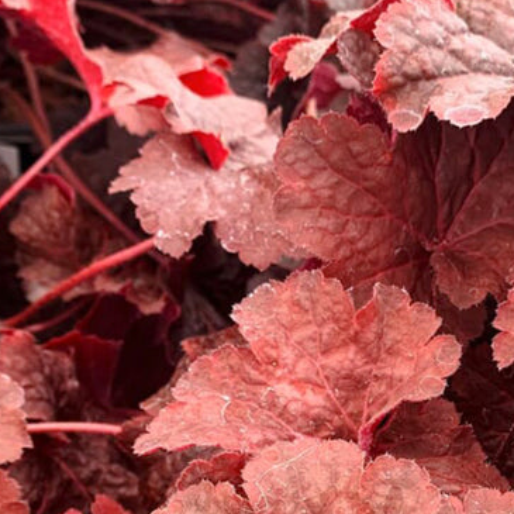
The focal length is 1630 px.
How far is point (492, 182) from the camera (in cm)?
34.6
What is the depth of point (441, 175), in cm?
34.7
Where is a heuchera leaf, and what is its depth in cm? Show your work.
Location: (306, 368)
Edge pixels: (137, 441), (438, 328)
Size in the image = √((438 - 137)² + (441 - 328)²) = 322 px
Physical size ≈ 6.4 cm
Distance = focal length × physical size / size in the image = 1630 × 6.4 / 322 = 32.4 cm
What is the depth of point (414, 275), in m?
0.350
